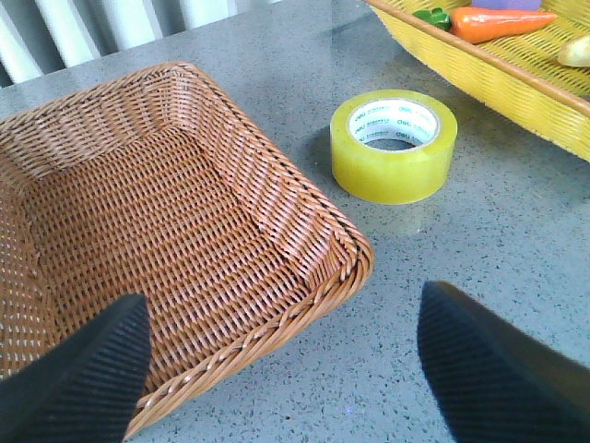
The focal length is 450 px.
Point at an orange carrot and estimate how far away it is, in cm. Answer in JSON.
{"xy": [477, 25], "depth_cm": 53.8}
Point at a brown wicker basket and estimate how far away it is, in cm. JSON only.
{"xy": [142, 185], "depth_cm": 42.5}
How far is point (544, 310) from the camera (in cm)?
31.4
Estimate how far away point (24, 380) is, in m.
0.070
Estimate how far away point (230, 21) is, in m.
0.677
